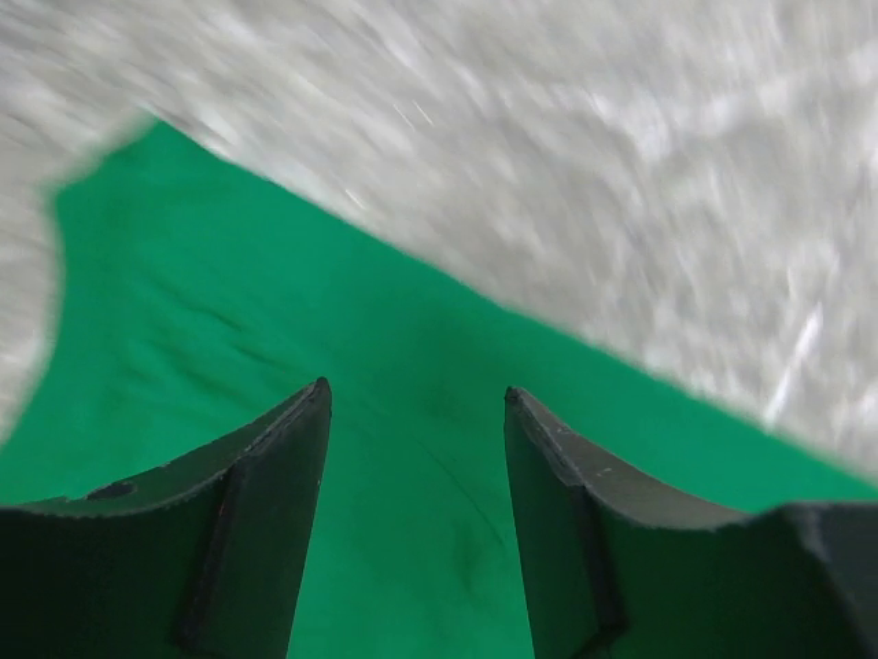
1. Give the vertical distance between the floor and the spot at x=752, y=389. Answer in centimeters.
0
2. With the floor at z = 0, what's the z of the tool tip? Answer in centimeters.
11
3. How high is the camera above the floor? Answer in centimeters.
26
